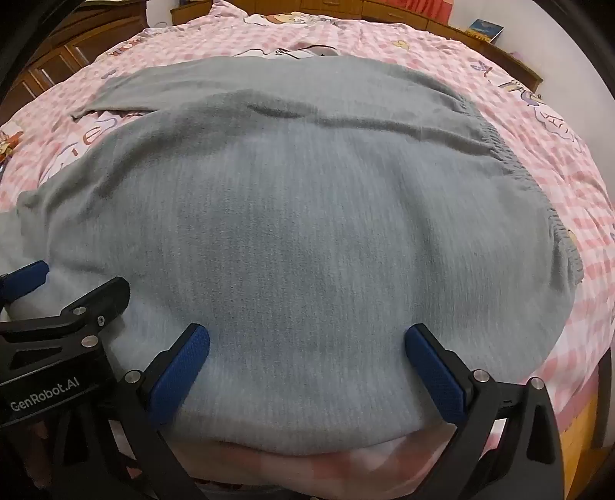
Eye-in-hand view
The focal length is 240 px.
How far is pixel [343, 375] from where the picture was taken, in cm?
9.0 centimeters
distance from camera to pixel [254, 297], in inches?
3.9 inches
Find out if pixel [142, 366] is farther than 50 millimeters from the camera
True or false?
True
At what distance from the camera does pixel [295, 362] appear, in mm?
91 millimeters
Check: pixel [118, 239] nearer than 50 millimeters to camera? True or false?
False
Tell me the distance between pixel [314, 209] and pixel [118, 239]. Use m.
0.108 meters
